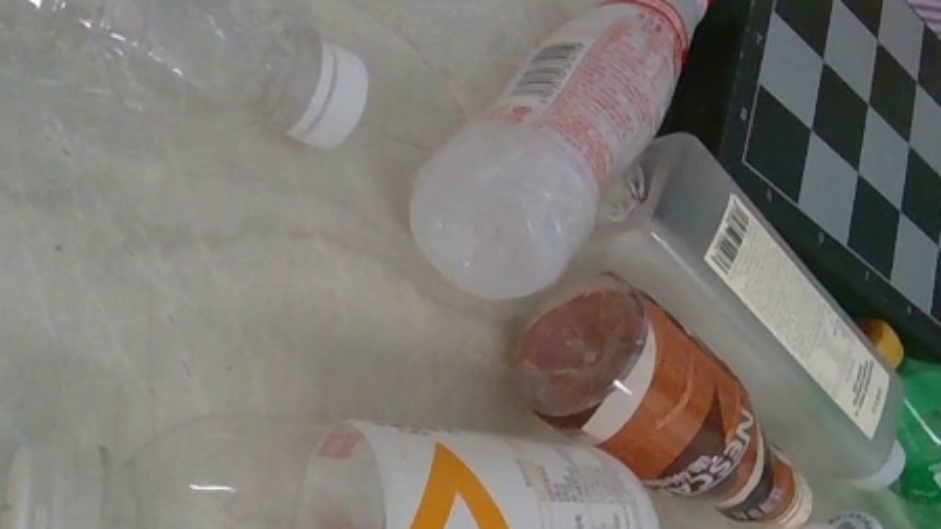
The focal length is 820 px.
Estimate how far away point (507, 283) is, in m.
0.27
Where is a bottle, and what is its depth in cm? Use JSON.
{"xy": [507, 195], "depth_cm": 24.6}
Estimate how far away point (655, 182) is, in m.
0.30
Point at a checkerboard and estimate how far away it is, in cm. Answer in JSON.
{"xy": [837, 107], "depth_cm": 38.8}
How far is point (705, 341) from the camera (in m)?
0.32
